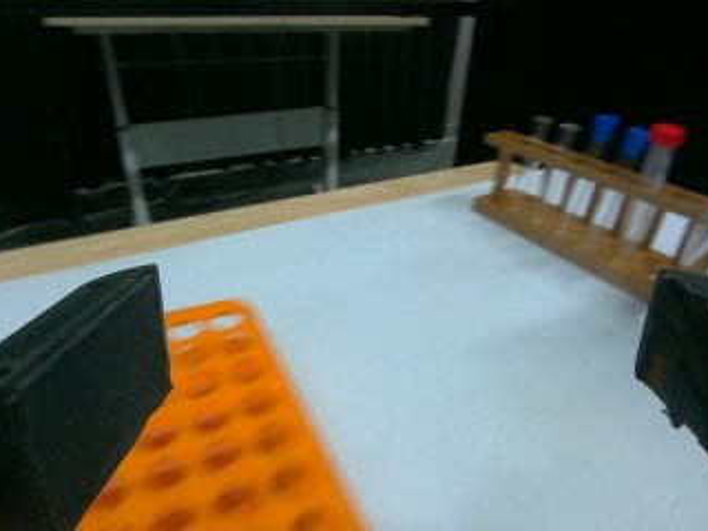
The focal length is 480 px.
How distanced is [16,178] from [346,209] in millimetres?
1502

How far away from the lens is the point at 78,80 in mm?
1745

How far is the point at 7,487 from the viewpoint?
56 mm

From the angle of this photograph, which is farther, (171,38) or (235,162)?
(235,162)

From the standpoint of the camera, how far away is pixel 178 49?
174.5 centimetres

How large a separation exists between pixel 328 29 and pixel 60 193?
0.995m

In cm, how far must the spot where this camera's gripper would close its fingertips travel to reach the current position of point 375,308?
25.7

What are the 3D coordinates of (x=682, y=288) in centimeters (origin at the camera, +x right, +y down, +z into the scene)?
(5.3, 0.4, 7.7)

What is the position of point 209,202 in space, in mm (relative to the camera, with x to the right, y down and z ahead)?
(-599, -260, 1981)

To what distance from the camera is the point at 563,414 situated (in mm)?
284

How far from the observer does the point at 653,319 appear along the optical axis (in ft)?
0.270

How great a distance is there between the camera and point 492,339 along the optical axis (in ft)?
1.122

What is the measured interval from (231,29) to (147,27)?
197mm

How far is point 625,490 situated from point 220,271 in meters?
0.318

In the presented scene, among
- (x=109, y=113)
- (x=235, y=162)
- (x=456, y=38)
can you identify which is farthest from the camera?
(x=456, y=38)

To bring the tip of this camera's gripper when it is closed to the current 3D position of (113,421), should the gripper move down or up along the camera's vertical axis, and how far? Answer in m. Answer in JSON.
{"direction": "down", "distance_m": 0.017}

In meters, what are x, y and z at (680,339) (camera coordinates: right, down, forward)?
(0.052, 0.012, 0.076)

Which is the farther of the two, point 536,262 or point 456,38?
point 456,38

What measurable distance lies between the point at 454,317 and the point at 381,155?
236.1 cm

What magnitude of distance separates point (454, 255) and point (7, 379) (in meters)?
0.415

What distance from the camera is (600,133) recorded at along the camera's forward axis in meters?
0.408

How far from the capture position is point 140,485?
0.182 m

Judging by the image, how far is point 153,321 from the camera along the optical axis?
0.271 ft

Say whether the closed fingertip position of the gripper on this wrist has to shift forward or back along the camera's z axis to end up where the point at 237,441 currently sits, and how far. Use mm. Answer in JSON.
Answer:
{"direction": "forward", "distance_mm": 88}

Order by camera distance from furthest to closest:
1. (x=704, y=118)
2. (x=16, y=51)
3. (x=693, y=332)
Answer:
1. (x=16, y=51)
2. (x=704, y=118)
3. (x=693, y=332)

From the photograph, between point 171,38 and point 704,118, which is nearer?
point 704,118

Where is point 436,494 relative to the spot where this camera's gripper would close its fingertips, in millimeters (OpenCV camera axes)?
(30, 107, 124)
